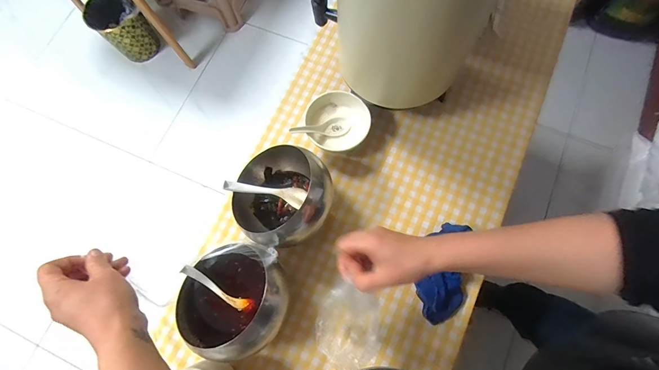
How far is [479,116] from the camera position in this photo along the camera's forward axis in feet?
2.247

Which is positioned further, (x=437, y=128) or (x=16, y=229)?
(x=16, y=229)

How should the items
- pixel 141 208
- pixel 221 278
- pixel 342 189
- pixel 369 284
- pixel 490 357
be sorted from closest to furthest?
pixel 369 284
pixel 221 278
pixel 342 189
pixel 490 357
pixel 141 208

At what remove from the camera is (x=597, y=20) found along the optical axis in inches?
65.32

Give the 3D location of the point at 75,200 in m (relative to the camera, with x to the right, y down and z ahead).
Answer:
(-1.132, 0.069, 1.512)

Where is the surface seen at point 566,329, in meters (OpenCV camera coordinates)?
(0.535, 0.325, 0.765)

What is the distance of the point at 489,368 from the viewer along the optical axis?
117.4cm

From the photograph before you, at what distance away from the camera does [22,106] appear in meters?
1.644

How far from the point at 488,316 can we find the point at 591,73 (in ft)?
3.950

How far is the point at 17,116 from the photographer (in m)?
1.643

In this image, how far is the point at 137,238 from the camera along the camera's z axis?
57.73 inches

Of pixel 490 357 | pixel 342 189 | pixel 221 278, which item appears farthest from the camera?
pixel 490 357

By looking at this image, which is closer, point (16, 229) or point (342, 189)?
point (342, 189)

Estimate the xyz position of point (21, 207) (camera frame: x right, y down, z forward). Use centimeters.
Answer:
(-136.8, 9.9, 151.0)

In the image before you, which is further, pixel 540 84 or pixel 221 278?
pixel 540 84

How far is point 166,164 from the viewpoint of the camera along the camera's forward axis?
1.455 m

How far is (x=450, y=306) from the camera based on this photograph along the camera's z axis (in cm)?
57.4

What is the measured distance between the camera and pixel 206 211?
1.436 metres

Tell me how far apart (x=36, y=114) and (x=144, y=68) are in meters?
0.556

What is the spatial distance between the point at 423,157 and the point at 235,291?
1.405 ft

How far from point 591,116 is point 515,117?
42.98 inches

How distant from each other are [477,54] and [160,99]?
1.460 m

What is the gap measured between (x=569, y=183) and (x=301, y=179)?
1364mm
